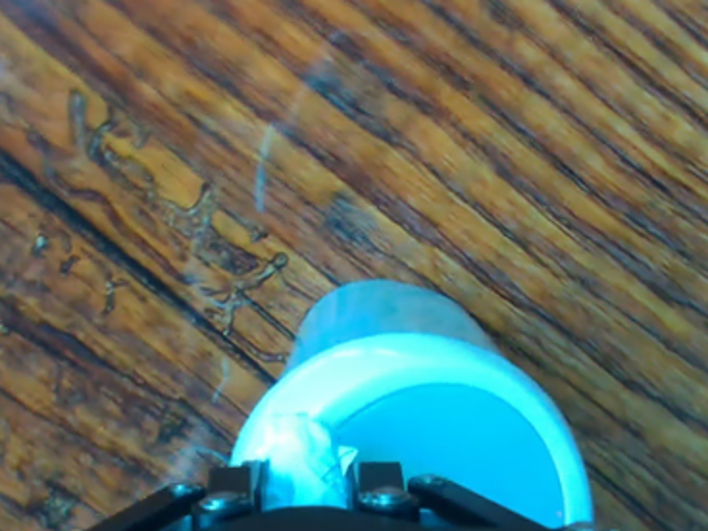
1. What is the distance between the camera and point 160,360, in millimetres?
450 millimeters
2. Where along the depth axis is point 470,306, counting from the camera, in millimetres?
445 millimeters
3. What's the range from the camera to point 347,145, in millimetres?
425 millimeters
4. Distance of point 362,233 from the lens, in millimetres?
436 millimeters
5. Depth of point 374,126 from the viewer, in millimetres?
423 millimeters
6. Give an estimate of the distance between point 374,126 and point 362,233. [millimetres]
54 millimeters
7. what is distance of point 299,278 to the camera
[millimetres]
441 millimeters
